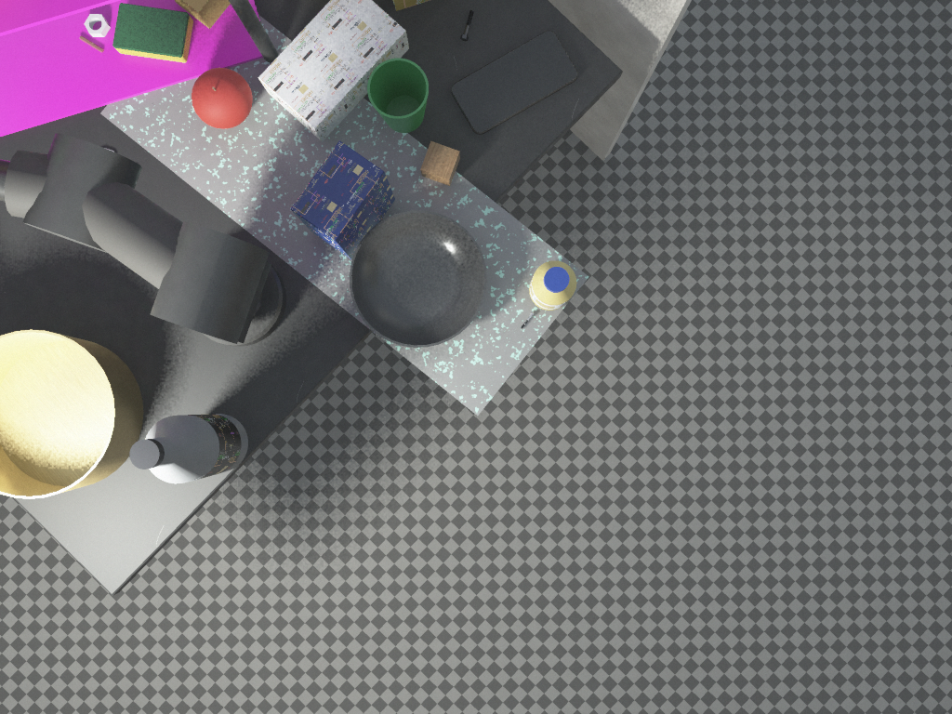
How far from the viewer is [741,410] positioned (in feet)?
6.705

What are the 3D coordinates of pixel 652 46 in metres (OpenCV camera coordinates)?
(0.243, -0.429, 1.431)

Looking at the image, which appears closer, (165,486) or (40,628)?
(165,486)

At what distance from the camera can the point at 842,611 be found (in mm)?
2026

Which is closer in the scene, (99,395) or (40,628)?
(99,395)

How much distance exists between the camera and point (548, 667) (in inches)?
79.55

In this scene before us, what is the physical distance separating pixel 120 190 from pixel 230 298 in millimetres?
178

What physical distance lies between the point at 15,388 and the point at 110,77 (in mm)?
422

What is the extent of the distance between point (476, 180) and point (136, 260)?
1.548 ft

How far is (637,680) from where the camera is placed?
6.626 ft

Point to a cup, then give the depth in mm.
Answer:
(399, 93), 1348 mm

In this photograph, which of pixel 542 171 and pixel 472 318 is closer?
pixel 472 318

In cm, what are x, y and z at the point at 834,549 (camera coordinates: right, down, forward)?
(70.2, 37.8, 203.1)

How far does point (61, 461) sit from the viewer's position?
1.334 meters

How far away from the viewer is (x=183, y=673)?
79.53 inches

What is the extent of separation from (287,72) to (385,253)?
254 mm

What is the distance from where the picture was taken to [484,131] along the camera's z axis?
4.432 ft

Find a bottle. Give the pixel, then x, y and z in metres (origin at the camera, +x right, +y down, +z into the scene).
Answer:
[552, 285], at (0.091, -0.085, 1.235)

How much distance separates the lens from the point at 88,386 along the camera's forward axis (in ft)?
4.392
